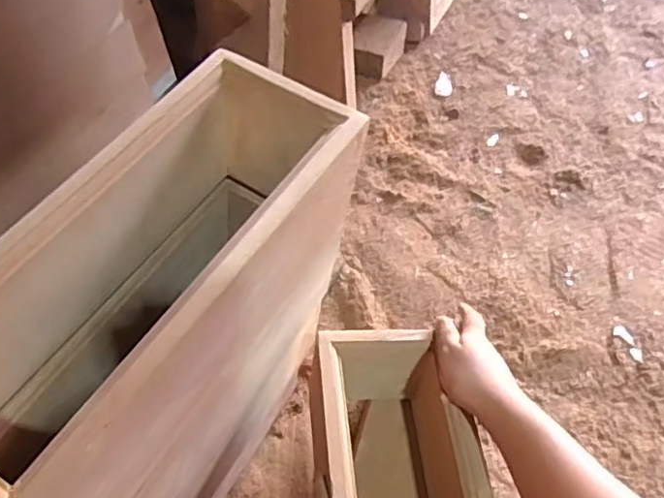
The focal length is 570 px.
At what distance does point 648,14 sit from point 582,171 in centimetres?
62.1

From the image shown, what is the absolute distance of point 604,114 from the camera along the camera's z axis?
136.9 centimetres

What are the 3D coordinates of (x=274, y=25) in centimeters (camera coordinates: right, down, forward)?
(-7.4, -25.2, 71.4)

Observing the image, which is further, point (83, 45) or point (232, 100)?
point (83, 45)

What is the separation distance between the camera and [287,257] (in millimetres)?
459

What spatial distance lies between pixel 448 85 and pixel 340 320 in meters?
0.658

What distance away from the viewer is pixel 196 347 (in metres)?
0.362

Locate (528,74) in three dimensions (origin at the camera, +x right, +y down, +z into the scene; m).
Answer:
(0.419, -0.368, 1.432)

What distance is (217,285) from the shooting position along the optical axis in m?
0.369

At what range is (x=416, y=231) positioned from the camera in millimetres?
1089

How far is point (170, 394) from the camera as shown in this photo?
359 millimetres

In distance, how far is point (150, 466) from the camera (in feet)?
1.267

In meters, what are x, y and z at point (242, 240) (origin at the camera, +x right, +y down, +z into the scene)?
(-0.064, -0.004, 0.395)

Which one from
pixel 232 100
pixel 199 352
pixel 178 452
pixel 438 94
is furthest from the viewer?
pixel 438 94

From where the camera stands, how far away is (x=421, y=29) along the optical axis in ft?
4.522

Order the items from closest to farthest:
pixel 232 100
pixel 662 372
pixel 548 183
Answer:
pixel 232 100, pixel 662 372, pixel 548 183

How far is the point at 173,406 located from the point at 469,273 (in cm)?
74.9

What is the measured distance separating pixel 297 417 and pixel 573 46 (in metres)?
1.149

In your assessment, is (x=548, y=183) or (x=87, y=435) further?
(x=548, y=183)

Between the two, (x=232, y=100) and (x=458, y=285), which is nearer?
(x=232, y=100)

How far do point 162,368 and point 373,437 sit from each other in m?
0.411

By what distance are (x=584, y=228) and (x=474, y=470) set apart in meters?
0.745

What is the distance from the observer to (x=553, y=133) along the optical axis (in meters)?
1.309
